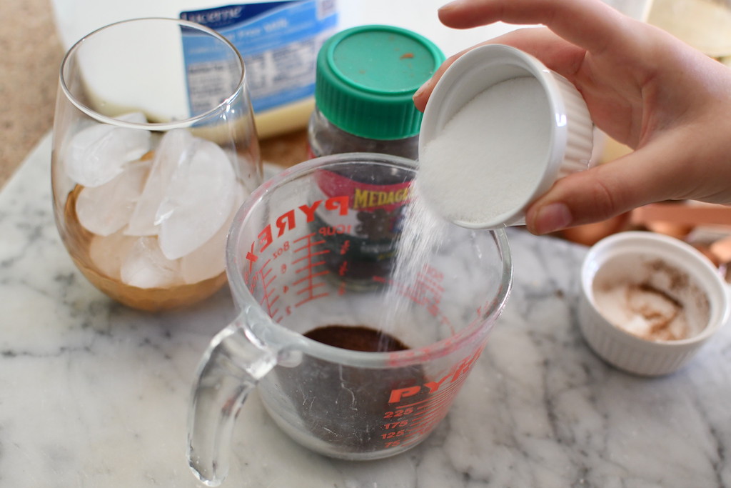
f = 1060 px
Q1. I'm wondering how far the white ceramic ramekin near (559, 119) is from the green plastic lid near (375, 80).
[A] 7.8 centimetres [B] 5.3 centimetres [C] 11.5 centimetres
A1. [C]

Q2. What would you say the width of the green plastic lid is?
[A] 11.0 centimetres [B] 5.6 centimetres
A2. [B]

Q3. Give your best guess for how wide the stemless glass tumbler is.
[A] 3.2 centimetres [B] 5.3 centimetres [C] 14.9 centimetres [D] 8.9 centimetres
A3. [D]

